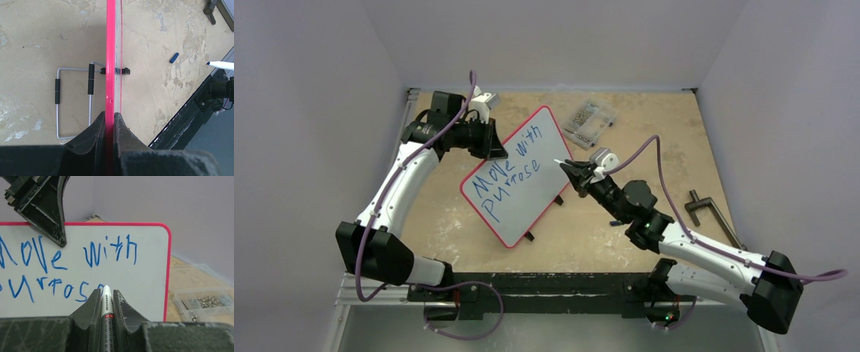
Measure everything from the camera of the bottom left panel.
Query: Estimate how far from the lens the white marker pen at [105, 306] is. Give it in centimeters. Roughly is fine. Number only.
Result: 12
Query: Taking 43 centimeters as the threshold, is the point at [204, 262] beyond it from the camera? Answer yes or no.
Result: Yes
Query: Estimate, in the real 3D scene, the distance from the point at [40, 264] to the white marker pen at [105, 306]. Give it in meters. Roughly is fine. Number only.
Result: 0.20
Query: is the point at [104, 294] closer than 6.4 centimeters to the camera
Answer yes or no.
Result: No
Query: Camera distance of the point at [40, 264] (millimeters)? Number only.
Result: 270
